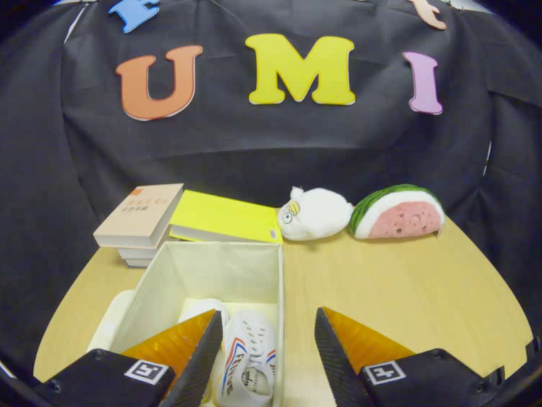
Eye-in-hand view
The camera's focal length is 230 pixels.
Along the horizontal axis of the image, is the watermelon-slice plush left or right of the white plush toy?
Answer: right
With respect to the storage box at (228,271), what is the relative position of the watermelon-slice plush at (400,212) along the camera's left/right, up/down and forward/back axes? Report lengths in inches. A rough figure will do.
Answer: 16 right, then 5 up, then 7 forward
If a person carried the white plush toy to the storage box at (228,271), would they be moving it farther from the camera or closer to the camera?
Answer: closer
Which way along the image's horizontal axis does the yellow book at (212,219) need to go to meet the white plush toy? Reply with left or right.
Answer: right
